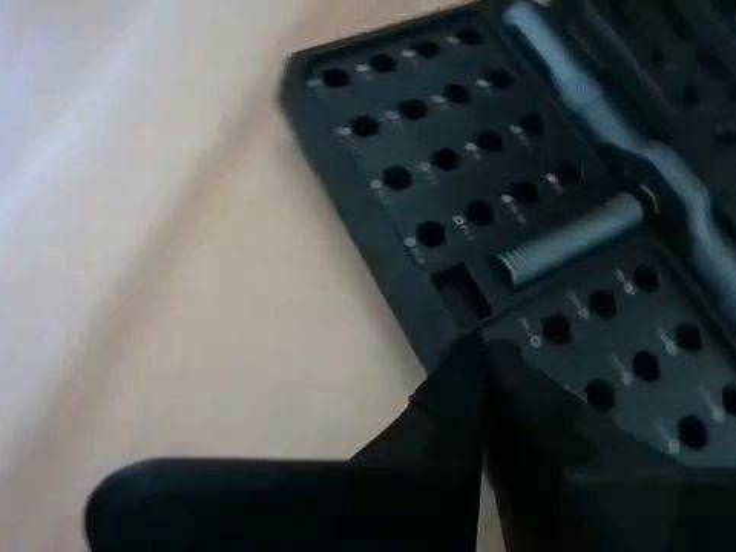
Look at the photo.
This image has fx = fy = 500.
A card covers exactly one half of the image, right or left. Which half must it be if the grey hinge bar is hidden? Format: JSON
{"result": "right"}
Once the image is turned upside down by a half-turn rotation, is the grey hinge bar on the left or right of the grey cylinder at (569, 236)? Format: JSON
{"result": "left"}
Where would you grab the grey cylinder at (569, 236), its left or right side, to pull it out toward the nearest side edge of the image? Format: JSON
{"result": "right"}
